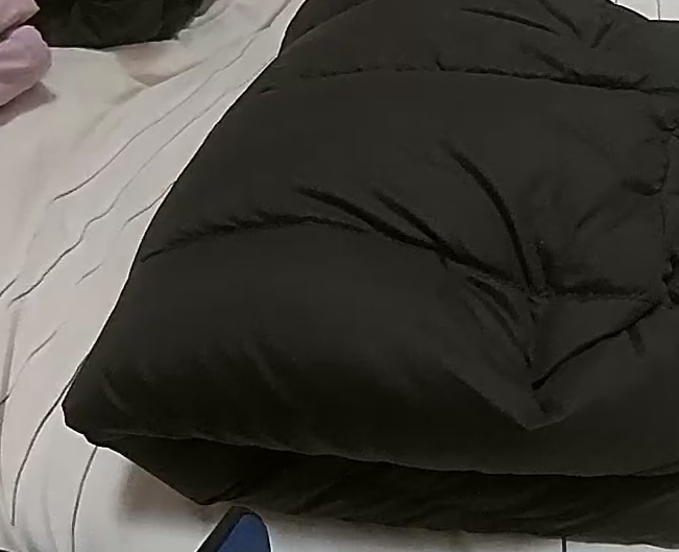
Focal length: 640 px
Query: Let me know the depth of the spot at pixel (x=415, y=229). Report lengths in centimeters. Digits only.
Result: 22.4
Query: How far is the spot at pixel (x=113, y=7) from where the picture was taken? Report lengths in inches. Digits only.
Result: 27.5
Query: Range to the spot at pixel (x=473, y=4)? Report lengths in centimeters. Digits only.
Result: 32.8
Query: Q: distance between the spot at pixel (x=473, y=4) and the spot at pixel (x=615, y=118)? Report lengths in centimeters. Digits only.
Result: 12.7
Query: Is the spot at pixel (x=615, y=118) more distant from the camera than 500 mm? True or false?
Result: false
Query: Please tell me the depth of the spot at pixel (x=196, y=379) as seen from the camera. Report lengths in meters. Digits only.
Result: 0.211
